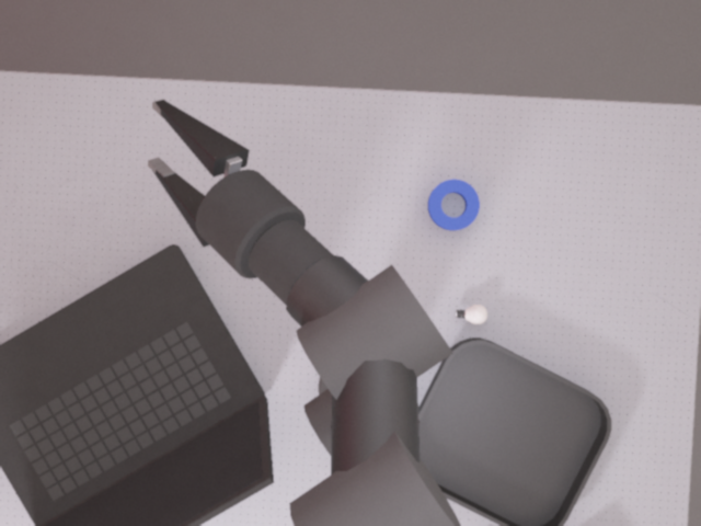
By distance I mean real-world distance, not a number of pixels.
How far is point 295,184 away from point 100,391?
1.183 feet

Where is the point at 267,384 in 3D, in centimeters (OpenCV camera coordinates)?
(-10.6, 15.5, 107.3)

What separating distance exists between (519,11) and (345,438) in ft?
4.190

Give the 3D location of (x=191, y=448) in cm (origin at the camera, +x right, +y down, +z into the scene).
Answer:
(-19.6, 22.8, 103.2)

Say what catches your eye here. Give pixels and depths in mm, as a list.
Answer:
- tray [509,435]: 1066 mm
- bulb [473,313]: 1044 mm
- laptop [133,407]: 1064 mm

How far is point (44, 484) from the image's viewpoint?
106.7cm

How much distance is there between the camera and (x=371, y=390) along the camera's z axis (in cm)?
60.1

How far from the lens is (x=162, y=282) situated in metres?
1.062

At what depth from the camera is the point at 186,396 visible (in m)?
1.062

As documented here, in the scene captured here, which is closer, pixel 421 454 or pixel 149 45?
pixel 421 454

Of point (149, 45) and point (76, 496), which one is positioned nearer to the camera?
point (76, 496)

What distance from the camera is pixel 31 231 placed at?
3.528 ft

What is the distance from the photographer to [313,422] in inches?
33.31

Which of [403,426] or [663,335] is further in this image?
[663,335]

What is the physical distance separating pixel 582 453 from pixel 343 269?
1.826ft

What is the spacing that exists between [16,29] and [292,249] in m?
1.264

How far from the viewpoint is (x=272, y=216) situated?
0.682 m

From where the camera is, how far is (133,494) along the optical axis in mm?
1002
